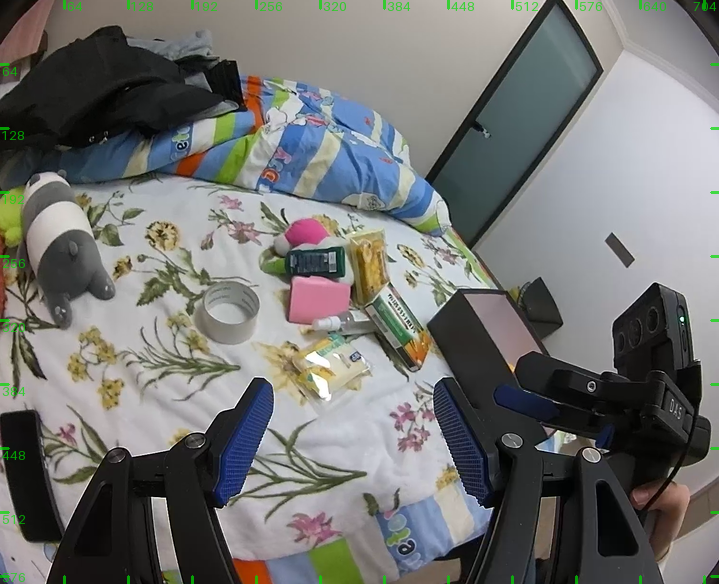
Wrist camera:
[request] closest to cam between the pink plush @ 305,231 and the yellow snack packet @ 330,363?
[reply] the yellow snack packet
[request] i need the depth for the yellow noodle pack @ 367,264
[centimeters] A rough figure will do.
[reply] 53cm
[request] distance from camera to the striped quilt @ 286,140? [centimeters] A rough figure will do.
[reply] 63cm
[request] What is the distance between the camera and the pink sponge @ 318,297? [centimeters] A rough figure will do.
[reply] 47cm
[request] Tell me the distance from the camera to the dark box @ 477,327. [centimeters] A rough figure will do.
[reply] 50cm
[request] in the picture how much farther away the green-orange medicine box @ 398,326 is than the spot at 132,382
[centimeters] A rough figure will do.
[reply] 23cm
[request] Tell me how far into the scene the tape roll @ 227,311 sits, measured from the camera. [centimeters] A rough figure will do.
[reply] 41cm
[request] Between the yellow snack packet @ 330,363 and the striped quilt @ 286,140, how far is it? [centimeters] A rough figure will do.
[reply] 53cm
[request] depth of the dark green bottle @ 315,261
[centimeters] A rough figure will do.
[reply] 49cm
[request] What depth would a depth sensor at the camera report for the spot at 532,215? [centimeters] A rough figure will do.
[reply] 198cm
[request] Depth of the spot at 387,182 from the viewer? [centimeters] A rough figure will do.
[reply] 76cm
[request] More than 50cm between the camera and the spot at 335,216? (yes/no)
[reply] yes
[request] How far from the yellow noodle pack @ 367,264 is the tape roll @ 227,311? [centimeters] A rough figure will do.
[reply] 26cm
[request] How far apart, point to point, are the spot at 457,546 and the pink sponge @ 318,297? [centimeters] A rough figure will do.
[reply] 46cm
